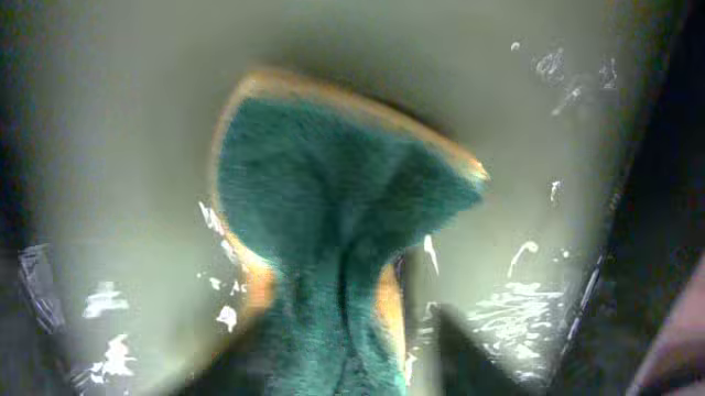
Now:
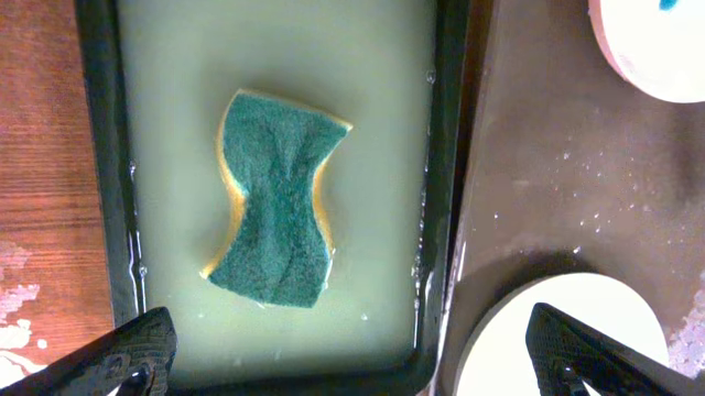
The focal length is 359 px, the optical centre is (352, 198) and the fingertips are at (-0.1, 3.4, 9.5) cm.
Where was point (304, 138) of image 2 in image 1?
[385, 188]
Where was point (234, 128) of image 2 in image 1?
[240, 159]
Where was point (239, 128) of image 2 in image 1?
[251, 161]
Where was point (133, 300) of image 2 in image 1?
out of view
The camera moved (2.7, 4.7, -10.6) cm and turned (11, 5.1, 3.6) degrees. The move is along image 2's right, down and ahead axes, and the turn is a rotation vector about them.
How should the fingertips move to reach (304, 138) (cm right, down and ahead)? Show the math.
Match in image 1: (385, 188)
Lens distortion: small
With the camera's turn undone = (385, 188) rotated by (-11, -5.1, -3.6) degrees = (355, 256)
Parallax in y = 256 - 138 = 118 px
Pixels from centre = 256 - 198 = 58 px
Depth = (focal length × move down - pixels from centre × move ahead) / parallax = (359 × 4.7 - 58 × (-10.6)) / 118 = (1687.3 - (-614.8)) / 118 = 2302.1 / 118 = 19.5 cm
Right of the camera = (x - centre x) × depth / focal length = (304 - 352) × 19.5 / 359 = -2.6 cm
Down from the camera = (y - centre y) × depth / focal length = (138 - 198) × 19.5 / 359 = -3.3 cm
From the fingertips = (right, down, depth) - fingertips = (-2.6, -3.3, 19.5) - (-0.1, 3.4, 9.5) = (-2.5, -6.7, 10.0) cm
Between the fingers? no
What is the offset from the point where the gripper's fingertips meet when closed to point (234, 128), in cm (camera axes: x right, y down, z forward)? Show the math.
Match in image 1: (240, 159)
Lens distortion: small
With the camera's turn undone = (240, 159) rotated by (-11, -5.1, -3.6) degrees = (204, 236)
Parallax in y = 236 - 128 = 108 px
Pixels from centre = 236 - 198 = 38 px
Depth = (focal length × move down - pixels from centre × move ahead) / parallax = (359 × 4.7 - 38 × (-10.6)) / 108 = (1687.3 - (-402.8)) / 108 = 2090.1 / 108 = 19.4 cm
Right of the camera = (x - centre x) × depth / focal length = (234 - 352) × 19.4 / 359 = -6.4 cm
Down from the camera = (y - centre y) × depth / focal length = (128 - 198) × 19.4 / 359 = -3.8 cm
From the fingertips = (right, down, depth) - fingertips = (-6.4, -3.8, 19.4) - (-0.1, 3.4, 9.5) = (-6.3, -7.2, 9.9) cm
Between the fingers? no
